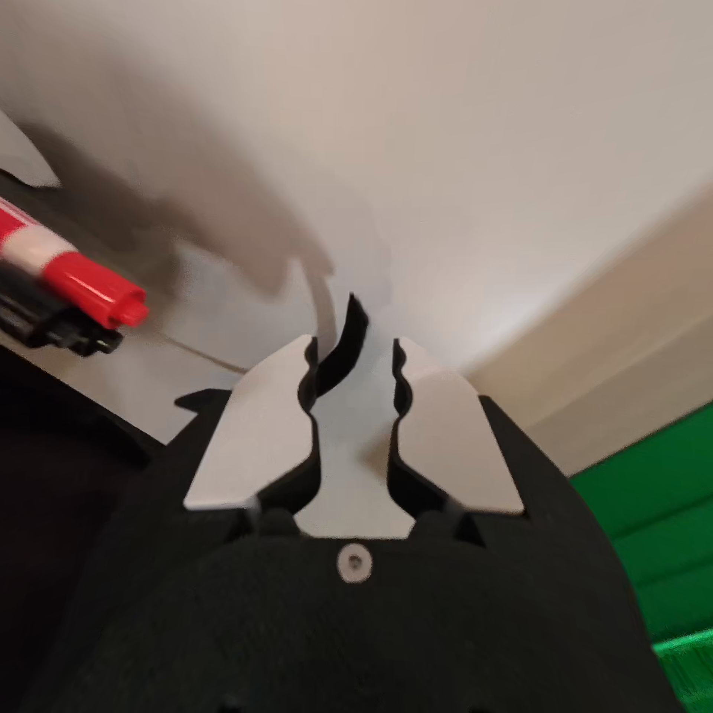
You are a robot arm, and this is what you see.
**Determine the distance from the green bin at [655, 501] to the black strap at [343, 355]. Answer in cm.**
21.6

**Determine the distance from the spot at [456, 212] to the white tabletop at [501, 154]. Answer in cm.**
3.0

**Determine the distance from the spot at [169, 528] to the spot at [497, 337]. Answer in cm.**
18.1

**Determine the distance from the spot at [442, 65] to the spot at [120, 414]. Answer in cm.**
28.0

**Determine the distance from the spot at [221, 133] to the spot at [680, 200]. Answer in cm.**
22.2

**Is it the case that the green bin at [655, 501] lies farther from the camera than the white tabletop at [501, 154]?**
yes

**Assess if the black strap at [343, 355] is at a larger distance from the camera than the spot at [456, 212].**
yes

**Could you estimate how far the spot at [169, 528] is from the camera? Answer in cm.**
5.8

